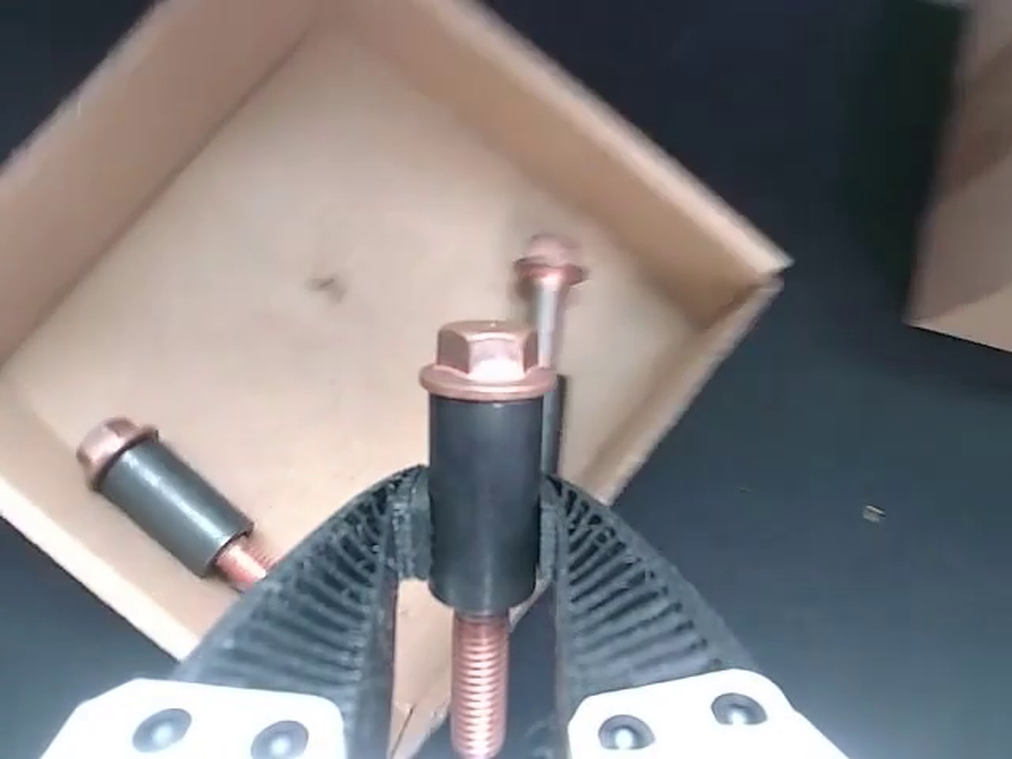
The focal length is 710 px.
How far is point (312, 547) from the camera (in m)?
0.105
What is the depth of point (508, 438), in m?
0.117
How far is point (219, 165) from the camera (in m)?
0.223
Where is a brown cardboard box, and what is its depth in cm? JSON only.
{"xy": [290, 185], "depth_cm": 22.4}
